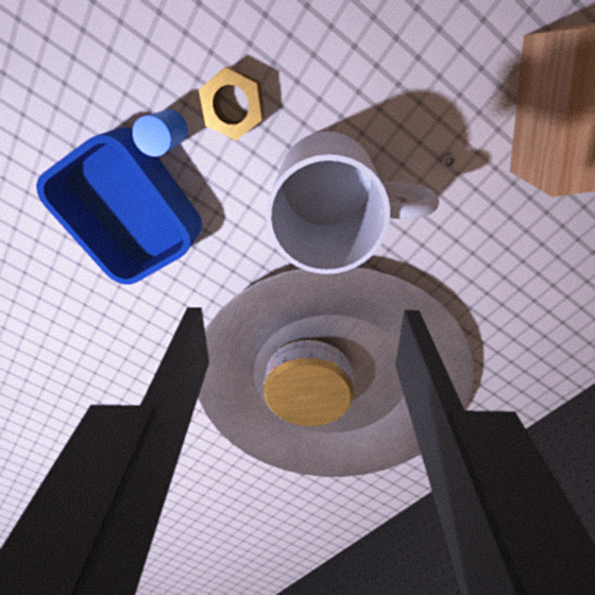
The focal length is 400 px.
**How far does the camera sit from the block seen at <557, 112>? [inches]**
around 9 inches

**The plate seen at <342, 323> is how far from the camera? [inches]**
around 15 inches

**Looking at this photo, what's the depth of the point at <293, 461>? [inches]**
around 18 inches

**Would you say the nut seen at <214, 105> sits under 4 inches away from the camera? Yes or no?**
no

